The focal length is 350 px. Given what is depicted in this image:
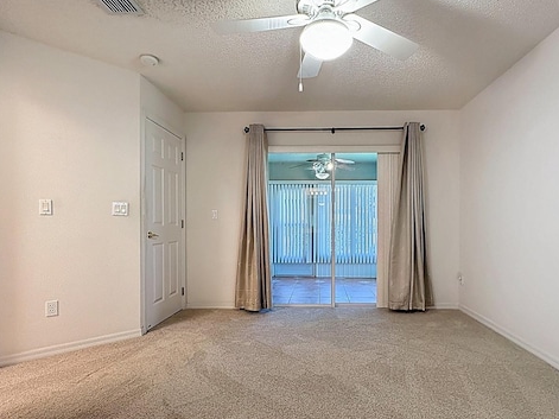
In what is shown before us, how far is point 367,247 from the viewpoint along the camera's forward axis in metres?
4.70

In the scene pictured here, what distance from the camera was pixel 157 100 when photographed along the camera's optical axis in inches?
147

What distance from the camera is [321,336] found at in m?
3.14

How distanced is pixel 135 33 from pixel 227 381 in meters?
2.51

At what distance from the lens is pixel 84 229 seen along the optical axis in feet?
10.2

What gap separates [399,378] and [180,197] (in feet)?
10.3

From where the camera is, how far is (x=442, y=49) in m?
2.71

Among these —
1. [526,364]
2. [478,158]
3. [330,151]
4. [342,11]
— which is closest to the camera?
[342,11]

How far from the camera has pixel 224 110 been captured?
14.4ft

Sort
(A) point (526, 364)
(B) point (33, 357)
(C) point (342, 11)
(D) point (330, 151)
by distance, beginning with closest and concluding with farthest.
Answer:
(C) point (342, 11), (A) point (526, 364), (B) point (33, 357), (D) point (330, 151)

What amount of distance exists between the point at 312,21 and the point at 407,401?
7.00 feet

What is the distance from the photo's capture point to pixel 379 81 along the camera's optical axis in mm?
3354

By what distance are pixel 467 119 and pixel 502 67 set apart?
97 centimetres

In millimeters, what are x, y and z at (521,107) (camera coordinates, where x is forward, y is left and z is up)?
(2793, -2025, 850)

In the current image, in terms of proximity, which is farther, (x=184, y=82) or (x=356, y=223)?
(x=356, y=223)

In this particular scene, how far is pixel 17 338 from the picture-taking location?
279 centimetres

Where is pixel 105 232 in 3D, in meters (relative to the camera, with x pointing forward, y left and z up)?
(3.22, 1.48, -0.20)

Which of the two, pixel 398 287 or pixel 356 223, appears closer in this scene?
pixel 398 287

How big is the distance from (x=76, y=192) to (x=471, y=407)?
10.6 feet

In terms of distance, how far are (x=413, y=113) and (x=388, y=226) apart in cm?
139

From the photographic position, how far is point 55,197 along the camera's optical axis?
2989 mm

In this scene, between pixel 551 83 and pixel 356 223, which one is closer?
pixel 551 83

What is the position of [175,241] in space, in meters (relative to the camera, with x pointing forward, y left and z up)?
(4.19, 1.17, -0.38)
